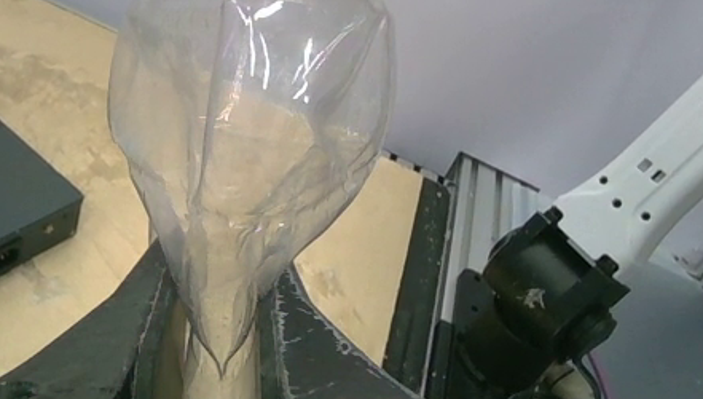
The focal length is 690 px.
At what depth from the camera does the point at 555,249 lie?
495 mm

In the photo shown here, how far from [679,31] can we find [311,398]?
0.722 m

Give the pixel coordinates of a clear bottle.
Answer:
(259,123)

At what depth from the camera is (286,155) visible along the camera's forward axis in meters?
0.111

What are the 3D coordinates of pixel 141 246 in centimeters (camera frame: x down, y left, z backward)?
(3.8, 16.9, -53.9)

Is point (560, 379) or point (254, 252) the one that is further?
point (560, 379)

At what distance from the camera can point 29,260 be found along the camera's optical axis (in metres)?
0.485

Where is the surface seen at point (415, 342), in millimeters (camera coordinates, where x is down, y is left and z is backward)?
(116, -49, -589)

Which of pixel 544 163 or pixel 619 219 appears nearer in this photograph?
pixel 619 219

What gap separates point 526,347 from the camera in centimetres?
53.6

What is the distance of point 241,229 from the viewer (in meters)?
0.110

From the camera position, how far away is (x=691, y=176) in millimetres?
459

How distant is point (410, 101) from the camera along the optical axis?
79.6cm

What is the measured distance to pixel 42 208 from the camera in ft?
1.536

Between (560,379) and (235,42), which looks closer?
(235,42)

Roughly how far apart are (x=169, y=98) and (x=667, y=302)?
75.3 centimetres

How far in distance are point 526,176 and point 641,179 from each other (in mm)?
351
